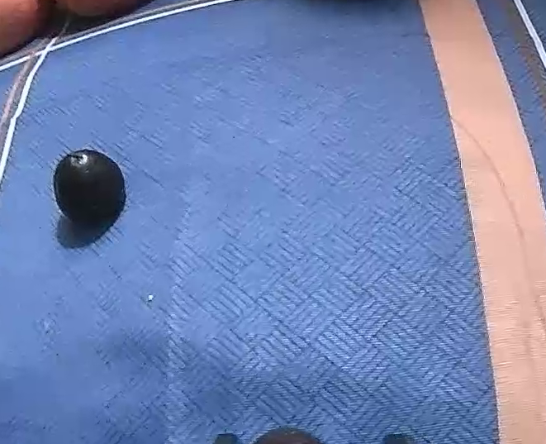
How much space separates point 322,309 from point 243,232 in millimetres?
37

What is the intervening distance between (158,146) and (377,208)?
0.087 m

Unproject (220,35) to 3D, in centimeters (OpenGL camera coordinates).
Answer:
(-2.4, 8.6, -21.9)

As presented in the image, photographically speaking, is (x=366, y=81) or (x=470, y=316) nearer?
(x=470, y=316)

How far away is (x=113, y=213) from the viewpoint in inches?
6.91

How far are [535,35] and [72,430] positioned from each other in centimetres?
22.9

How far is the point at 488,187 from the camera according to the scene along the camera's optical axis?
0.493 feet

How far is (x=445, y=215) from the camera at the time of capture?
148 mm

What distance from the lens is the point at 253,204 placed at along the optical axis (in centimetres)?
16.4

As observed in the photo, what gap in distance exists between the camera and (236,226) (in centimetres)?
16.1

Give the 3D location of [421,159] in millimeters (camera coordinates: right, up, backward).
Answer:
(48, 21, -160)

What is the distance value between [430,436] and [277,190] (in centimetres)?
9.0

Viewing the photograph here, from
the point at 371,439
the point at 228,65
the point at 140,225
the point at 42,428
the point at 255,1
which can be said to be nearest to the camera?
the point at 371,439

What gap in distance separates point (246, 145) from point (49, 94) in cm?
11.7

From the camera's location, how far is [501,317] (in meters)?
0.128

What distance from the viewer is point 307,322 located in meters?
0.139

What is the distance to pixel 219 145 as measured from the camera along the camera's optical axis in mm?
181

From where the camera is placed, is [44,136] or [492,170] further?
[44,136]

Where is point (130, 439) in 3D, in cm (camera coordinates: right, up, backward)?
(-4.2, -6.0, -13.1)

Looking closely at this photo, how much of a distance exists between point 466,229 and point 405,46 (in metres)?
0.088

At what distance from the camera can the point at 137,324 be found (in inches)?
5.91

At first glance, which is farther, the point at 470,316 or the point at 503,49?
the point at 503,49

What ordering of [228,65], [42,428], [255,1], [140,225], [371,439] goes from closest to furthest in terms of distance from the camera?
[371,439] < [42,428] < [140,225] < [228,65] < [255,1]
